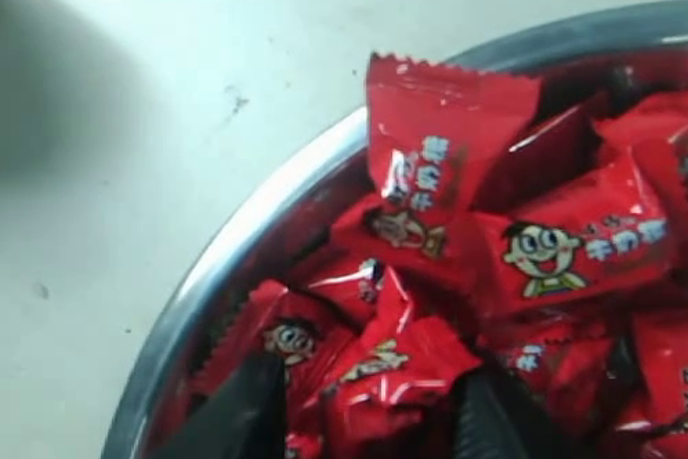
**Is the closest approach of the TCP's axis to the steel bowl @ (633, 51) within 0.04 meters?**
no

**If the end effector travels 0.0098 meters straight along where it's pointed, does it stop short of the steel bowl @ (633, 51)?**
yes

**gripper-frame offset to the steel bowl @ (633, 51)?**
right: 0.048 meters, then up: 0.057 meters, then forward: 0.024 meters

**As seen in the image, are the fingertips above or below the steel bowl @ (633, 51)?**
below

